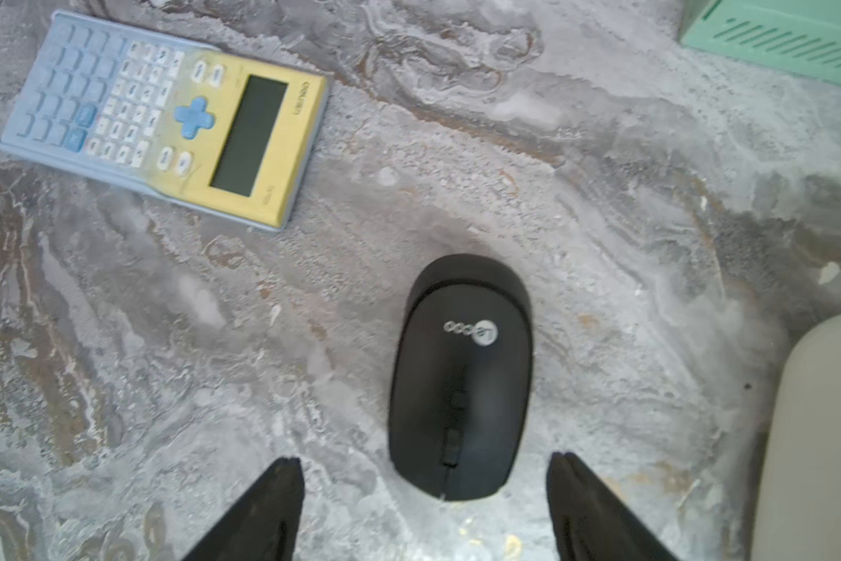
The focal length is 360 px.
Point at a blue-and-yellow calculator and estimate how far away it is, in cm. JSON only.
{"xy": [161, 117], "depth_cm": 18.2}
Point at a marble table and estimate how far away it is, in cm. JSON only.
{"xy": [642, 216], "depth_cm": 17.6}
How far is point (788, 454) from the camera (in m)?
0.136
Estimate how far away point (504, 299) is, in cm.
14.6
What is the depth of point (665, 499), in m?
0.156
